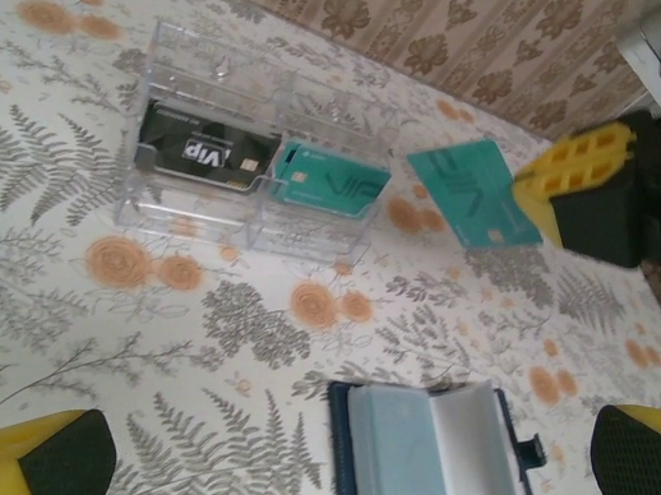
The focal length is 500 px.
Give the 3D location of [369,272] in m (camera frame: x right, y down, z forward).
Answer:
(0.035, 0.022, 0.447)

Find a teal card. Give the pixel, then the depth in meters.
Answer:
[332,183], 0.401 meters

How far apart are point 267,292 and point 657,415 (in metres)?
0.315

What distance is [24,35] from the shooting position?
1.288 feet

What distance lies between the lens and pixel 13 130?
343mm

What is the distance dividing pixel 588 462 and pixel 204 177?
1.419 ft

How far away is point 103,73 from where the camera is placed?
414mm

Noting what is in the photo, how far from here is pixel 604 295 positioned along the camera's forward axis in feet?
2.153

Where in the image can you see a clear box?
[311,102]

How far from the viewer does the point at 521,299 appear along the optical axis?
21.64 inches

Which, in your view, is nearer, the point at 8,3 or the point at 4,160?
the point at 4,160

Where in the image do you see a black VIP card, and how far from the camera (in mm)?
(204,153), 353 mm

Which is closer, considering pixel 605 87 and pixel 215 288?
pixel 215 288

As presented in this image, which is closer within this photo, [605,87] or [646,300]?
[646,300]

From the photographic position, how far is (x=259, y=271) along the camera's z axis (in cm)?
38.7

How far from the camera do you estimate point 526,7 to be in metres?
0.682

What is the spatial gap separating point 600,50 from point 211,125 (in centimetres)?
69.0

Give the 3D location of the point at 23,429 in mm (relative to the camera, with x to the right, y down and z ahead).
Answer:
(-52, 31, 84)

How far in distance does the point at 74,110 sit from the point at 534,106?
0.725m

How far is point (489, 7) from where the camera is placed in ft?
2.213
